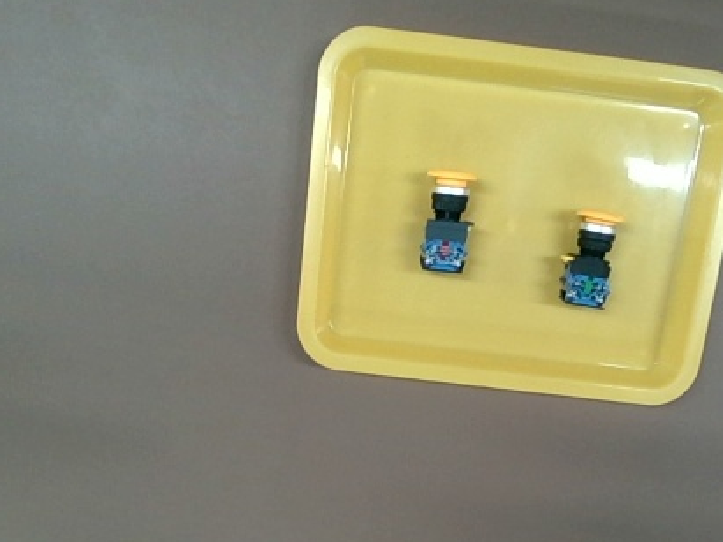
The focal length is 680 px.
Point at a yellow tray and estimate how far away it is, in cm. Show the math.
Position in the image: (563, 132)
Endpoints: (309, 192), (721, 244)
Apparent size = sqrt((721 - 309)^2 + (244 - 192)^2) = 415 px
True size ≈ 33.0 cm
Distance from the camera = focal length * true size / apparent size = 680 * 33.0 / 415 = 54.1 cm
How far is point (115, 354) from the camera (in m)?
0.586
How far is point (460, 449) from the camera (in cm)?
60.2
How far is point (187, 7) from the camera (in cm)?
53.0
